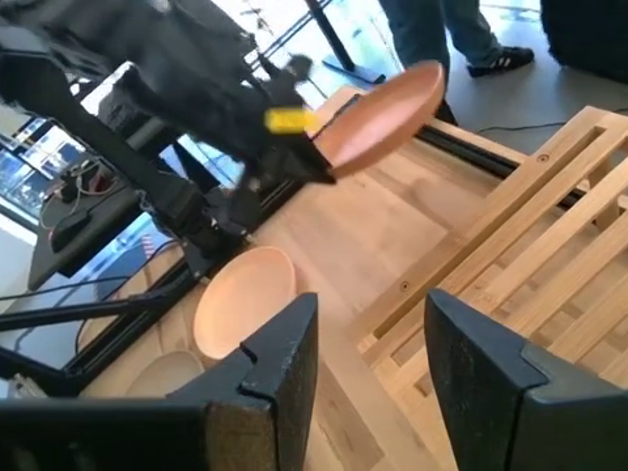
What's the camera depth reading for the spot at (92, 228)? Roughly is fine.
1.02 m

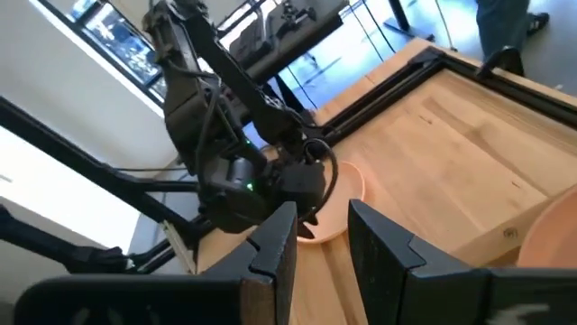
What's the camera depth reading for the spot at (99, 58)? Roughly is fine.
3.15 m

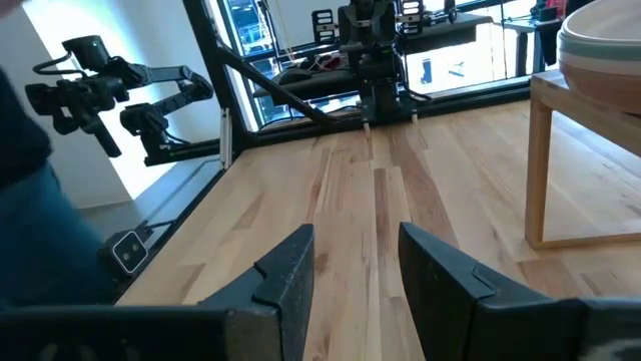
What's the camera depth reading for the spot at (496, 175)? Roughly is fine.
0.45 m

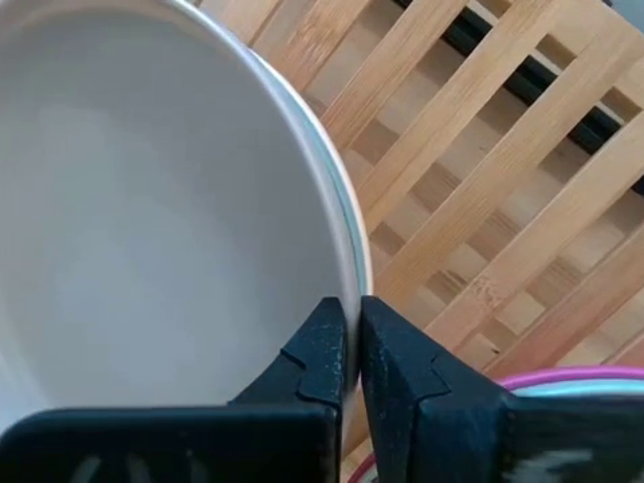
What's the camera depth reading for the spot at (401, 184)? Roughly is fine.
0.16 m

